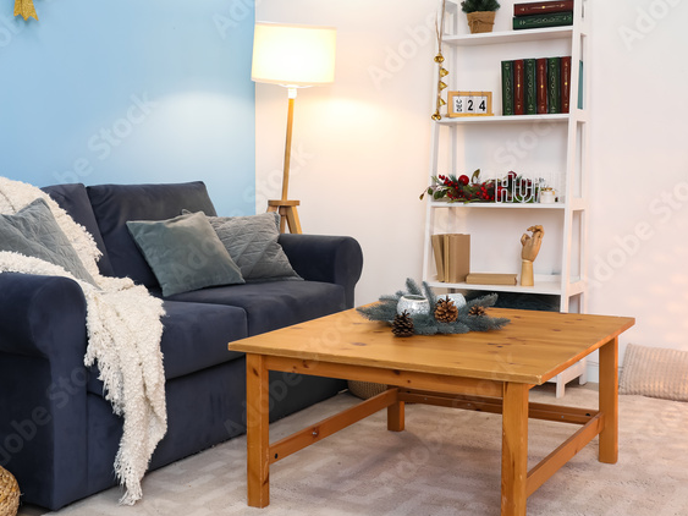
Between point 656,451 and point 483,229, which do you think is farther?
point 483,229

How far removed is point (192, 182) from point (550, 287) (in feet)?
5.48

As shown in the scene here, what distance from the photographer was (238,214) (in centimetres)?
477

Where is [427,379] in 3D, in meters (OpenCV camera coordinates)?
(0.20, 0.30, 2.19)

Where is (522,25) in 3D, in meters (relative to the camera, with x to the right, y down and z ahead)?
(0.79, -1.02, 3.83)

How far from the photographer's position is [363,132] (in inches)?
178

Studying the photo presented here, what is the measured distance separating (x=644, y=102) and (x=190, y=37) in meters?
2.17

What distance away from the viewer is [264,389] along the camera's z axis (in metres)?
2.43

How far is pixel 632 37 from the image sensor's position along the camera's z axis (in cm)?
382

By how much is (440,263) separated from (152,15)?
1.77 meters

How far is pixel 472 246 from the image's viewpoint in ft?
14.0

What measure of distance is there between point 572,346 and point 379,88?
237cm

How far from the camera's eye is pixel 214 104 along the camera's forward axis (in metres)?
4.51

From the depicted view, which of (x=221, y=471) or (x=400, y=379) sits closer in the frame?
(x=400, y=379)

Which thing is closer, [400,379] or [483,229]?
[400,379]

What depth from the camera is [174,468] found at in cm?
280

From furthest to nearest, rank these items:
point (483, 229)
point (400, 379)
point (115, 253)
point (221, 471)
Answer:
point (483, 229), point (115, 253), point (221, 471), point (400, 379)

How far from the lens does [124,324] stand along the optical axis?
253cm

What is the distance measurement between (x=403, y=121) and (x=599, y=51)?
101 cm

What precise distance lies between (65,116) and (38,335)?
1612 mm

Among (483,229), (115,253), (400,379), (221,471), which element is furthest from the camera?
(483,229)

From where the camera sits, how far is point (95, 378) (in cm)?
247

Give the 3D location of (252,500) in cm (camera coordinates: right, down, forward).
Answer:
(-25, 66, 246)
